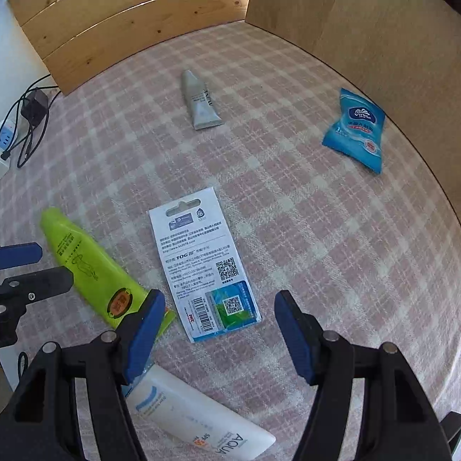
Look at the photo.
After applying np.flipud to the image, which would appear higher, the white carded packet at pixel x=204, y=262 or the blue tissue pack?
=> the white carded packet
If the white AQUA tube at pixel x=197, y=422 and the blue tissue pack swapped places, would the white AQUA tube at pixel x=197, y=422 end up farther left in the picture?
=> no
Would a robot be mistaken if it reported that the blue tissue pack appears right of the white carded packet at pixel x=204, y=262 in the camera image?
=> no
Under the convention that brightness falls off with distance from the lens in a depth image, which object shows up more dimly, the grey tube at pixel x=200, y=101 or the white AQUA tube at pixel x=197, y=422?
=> the grey tube
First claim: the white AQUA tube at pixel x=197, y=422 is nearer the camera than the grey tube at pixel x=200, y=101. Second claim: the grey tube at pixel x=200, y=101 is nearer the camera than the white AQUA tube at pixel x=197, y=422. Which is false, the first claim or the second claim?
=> the second claim
